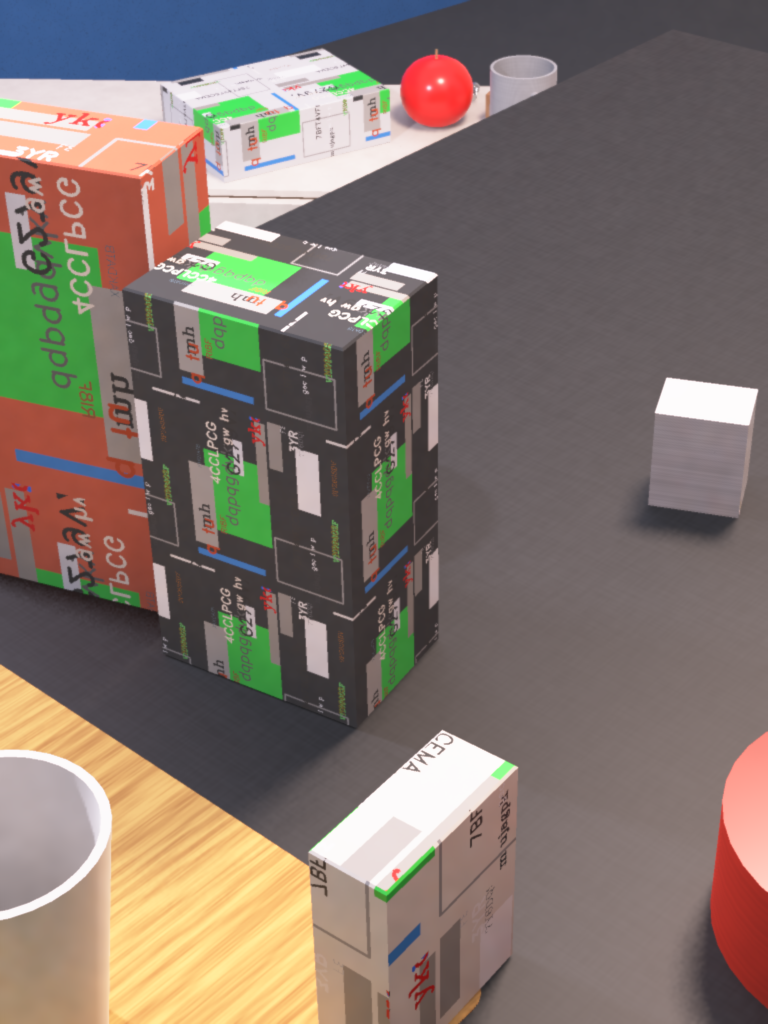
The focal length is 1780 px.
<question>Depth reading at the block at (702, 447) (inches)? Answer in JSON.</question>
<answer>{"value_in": 31.5}</answer>
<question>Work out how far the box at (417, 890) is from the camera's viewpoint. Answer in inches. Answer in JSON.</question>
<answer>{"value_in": 20.7}</answer>
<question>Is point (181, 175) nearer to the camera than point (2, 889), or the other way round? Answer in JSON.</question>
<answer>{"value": "point (2, 889)"}</answer>
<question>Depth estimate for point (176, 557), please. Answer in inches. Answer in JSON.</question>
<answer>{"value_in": 27.7}</answer>
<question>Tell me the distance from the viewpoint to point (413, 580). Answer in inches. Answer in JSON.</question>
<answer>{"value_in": 27.8}</answer>
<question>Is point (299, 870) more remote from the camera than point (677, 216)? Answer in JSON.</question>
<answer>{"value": false}</answer>
